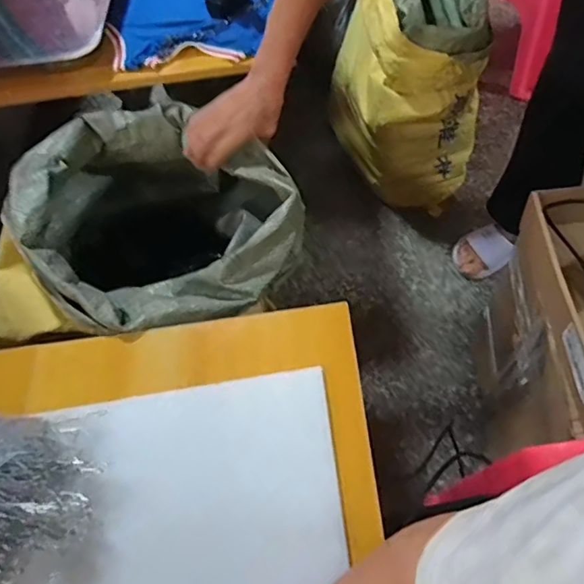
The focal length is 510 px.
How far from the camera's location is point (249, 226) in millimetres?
704

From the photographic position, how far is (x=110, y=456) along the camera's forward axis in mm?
488

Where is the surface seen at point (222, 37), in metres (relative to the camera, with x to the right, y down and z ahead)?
(-0.110, -0.409, 0.784)

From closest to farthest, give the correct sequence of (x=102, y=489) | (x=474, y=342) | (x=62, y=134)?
(x=102, y=489)
(x=62, y=134)
(x=474, y=342)

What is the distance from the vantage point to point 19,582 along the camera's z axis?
438 mm

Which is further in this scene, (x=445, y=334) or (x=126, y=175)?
(x=445, y=334)

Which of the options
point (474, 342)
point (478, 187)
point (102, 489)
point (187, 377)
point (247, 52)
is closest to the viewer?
point (102, 489)

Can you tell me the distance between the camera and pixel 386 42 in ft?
3.111

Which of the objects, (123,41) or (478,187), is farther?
(478,187)

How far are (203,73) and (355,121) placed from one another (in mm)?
507

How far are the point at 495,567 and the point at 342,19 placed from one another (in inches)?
57.40

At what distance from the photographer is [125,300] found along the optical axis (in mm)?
606

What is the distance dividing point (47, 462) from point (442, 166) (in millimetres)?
1026

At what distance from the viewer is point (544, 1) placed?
3.670ft

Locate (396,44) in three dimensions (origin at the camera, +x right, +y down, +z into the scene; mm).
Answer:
(201, -476, 912)

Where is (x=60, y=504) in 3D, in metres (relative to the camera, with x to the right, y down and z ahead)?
(-0.188, 0.171, 0.465)

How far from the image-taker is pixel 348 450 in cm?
47.4

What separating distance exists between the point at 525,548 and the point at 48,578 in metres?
0.383

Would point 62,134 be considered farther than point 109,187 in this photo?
No

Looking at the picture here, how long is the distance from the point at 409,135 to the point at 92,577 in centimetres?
91.0

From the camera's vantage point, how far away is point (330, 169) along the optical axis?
1396 millimetres

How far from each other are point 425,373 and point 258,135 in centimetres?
62.3

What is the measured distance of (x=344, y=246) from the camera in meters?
1.240
